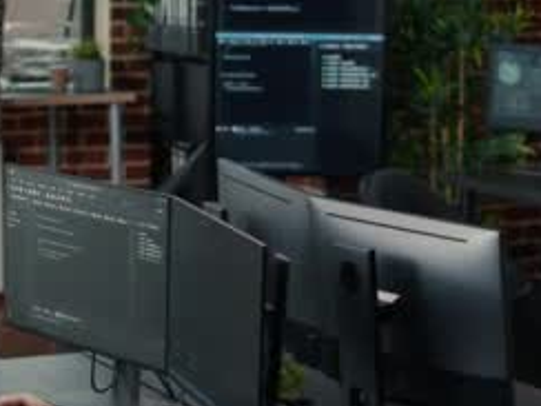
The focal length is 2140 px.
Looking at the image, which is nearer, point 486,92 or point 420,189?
point 420,189

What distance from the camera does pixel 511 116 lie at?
7.48 m

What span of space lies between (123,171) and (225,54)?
848mm

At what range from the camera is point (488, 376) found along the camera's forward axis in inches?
137

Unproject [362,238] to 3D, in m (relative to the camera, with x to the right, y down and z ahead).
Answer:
(0.15, 0.06, 3.59)

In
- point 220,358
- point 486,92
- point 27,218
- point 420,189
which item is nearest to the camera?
point 220,358

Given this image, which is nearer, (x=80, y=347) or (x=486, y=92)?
(x=80, y=347)

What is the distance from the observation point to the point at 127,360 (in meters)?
3.70

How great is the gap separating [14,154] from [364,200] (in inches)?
92.5

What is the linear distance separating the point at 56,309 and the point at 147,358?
1.09ft

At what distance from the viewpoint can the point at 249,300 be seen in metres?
3.17

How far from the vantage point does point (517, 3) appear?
814 cm

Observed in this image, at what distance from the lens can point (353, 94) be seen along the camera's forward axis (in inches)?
301

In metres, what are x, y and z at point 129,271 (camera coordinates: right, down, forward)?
(-0.24, 0.12, 3.68)

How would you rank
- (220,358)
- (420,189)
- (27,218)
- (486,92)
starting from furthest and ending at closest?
(486,92) > (420,189) > (27,218) > (220,358)

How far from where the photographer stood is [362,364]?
3.48m

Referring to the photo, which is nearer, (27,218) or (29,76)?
(27,218)

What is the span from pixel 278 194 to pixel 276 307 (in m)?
0.76

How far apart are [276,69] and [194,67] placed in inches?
14.3

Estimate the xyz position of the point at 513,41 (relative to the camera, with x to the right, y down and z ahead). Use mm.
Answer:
(900, -600, 7919)

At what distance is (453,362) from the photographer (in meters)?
3.53

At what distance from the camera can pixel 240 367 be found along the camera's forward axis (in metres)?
3.23

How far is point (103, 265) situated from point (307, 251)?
1.19 ft
